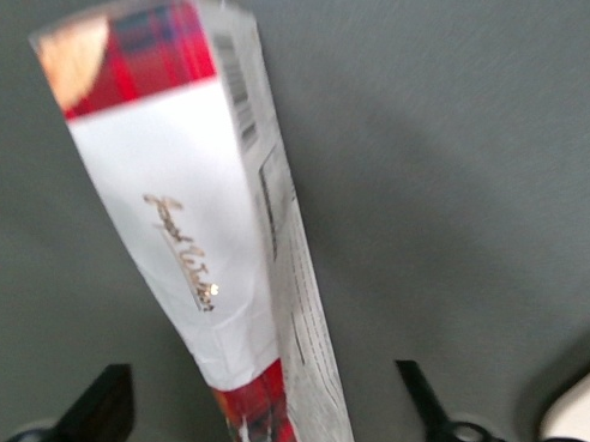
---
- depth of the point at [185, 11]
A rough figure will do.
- about 4 in
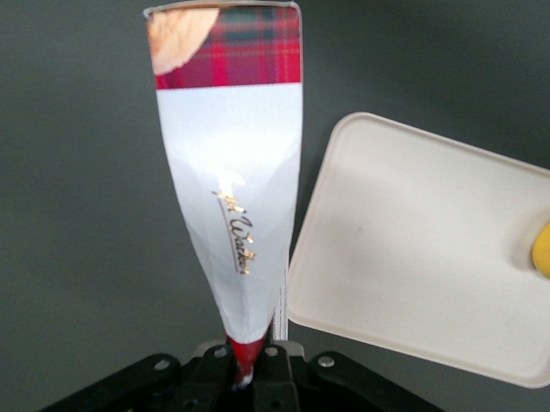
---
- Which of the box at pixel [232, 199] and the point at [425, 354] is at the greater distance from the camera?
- the point at [425, 354]
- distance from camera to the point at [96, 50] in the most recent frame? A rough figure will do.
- about 15 in
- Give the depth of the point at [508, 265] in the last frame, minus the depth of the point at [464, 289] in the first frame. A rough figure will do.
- 8 in
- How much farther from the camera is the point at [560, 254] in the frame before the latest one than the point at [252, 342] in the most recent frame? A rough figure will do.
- 3 in
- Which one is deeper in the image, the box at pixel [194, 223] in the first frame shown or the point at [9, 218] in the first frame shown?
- the point at [9, 218] in the first frame shown
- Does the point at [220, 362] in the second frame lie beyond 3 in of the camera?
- yes
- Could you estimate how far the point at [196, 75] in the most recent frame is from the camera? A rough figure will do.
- about 3 in
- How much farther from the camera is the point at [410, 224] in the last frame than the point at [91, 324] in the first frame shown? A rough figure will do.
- 7 in
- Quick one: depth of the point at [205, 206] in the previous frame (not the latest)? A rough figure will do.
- about 4 in
